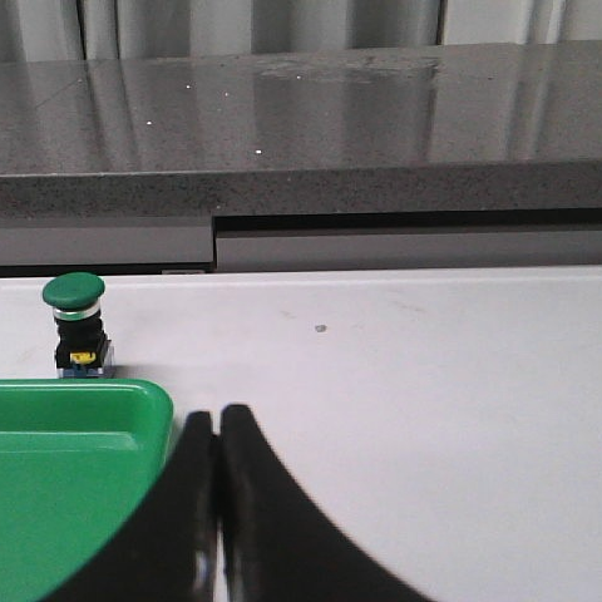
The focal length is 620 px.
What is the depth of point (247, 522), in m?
0.08
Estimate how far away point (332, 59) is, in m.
0.93
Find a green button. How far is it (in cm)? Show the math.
Pixel: (73, 291)
Edge pixels: (43, 291), (103, 291)
Apparent span = 103 - 43 = 60 px
True span ≈ 3.6 cm
Depth = focal length · true span / apparent span = 620 · 3.6 / 60 = 37.2 cm
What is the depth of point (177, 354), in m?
0.45
